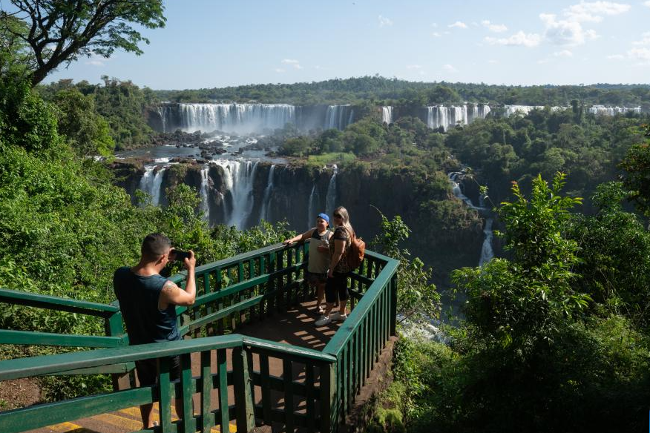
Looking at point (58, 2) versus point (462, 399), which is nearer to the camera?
point (462, 399)

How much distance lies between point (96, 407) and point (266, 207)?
126 feet

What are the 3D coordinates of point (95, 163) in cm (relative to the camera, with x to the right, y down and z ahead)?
(-835, -193, 1841)

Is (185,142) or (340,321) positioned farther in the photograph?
(185,142)

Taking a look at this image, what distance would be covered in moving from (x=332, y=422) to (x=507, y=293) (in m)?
1.63

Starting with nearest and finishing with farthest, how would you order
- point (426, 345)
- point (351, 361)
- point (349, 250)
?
point (351, 361), point (349, 250), point (426, 345)

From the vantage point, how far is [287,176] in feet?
133

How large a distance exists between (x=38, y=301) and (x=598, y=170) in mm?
41116

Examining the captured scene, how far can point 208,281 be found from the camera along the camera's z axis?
4.59 metres

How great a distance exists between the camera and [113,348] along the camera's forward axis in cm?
195

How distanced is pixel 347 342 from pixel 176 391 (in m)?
1.32

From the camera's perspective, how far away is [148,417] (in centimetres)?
288

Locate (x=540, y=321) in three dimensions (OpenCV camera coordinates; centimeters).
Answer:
(160, 78, 366)

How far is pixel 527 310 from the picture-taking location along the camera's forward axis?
368 centimetres

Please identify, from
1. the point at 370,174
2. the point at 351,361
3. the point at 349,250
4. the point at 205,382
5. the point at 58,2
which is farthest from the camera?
the point at 370,174

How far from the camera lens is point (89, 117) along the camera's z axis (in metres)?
24.8

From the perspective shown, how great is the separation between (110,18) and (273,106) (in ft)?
165

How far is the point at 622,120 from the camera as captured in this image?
49419mm

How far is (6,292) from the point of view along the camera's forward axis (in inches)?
117

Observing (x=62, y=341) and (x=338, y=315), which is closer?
(x=62, y=341)

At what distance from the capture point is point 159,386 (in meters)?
2.25

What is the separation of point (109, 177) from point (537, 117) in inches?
2043

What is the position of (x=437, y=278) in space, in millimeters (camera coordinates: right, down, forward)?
(8744, 4817, 38630)
